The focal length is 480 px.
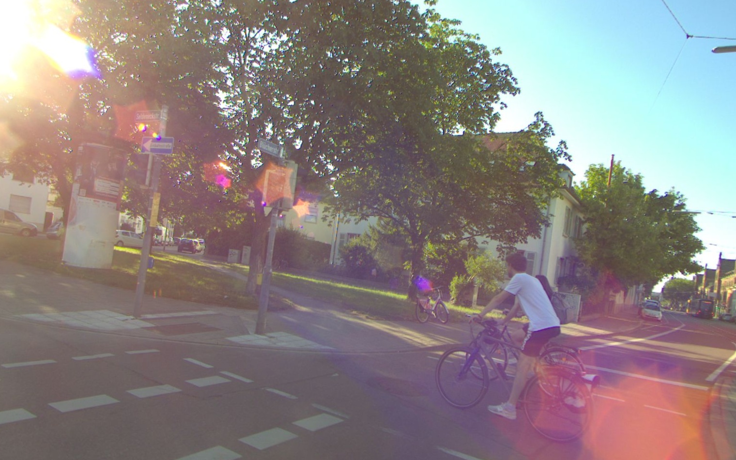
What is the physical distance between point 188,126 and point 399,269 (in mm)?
22305

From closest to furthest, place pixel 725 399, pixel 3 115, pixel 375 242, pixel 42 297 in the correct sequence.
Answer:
1. pixel 725 399
2. pixel 42 297
3. pixel 3 115
4. pixel 375 242

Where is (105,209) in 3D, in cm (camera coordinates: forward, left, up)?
(1392, 787, 57)

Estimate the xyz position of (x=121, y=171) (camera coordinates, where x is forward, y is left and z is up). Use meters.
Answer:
(14.26, 7.55, 1.71)

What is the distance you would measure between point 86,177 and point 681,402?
49.7 feet

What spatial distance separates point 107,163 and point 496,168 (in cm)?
1257

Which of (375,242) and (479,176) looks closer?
(479,176)

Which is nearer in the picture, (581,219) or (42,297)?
(42,297)

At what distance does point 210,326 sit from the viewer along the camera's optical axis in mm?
8870

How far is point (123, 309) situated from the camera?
30.3 feet

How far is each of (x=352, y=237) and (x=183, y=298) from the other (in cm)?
2782

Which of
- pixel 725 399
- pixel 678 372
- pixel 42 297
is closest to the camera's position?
pixel 725 399

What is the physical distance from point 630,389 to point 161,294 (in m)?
10.3

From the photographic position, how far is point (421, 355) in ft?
31.2

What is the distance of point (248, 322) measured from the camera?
32.3 feet

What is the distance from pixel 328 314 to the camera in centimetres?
1278

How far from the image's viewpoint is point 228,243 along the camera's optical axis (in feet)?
133

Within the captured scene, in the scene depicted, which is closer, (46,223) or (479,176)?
(479,176)

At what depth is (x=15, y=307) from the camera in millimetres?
8095

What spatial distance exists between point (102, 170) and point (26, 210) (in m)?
38.1

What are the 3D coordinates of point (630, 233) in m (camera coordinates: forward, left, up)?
(32.55, -17.18, -0.24)

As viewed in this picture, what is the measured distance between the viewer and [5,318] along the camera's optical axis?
7218mm

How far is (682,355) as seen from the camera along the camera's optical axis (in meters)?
16.7
